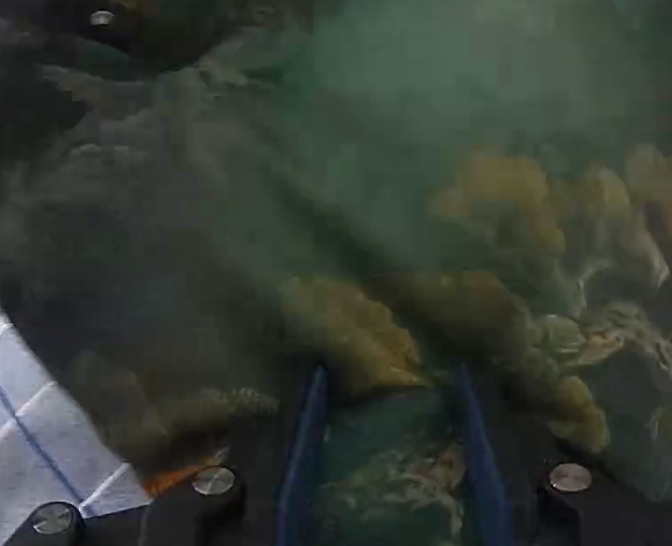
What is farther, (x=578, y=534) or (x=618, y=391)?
(x=618, y=391)

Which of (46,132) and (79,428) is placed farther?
(79,428)

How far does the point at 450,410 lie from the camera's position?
0.109m

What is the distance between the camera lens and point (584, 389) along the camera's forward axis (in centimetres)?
10.8

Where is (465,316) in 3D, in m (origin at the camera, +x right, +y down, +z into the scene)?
(0.027, 0.009, 0.114)

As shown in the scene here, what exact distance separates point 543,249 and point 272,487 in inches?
2.96

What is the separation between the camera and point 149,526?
0.227ft

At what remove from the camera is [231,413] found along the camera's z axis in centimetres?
10.2

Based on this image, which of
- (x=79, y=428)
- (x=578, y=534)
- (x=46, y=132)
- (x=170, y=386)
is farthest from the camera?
(x=79, y=428)

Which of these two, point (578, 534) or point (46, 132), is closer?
point (578, 534)

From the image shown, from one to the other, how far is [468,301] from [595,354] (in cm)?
3.1

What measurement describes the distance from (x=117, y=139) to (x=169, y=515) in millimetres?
90

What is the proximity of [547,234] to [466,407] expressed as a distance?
42mm

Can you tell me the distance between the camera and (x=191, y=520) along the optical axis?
0.071m

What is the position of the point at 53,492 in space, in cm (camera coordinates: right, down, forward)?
(-11.0, 8.5, 18.0)

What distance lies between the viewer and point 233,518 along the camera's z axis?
0.247ft

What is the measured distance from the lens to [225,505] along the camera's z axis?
0.247 feet

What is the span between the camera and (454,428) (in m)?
0.106

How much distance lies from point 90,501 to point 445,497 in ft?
0.474

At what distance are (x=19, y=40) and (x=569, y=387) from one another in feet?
0.533

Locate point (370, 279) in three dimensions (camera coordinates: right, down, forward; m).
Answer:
(0.007, 0.001, 0.110)

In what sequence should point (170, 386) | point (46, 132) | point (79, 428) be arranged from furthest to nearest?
point (79, 428) > point (46, 132) > point (170, 386)

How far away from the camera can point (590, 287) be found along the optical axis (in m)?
0.113
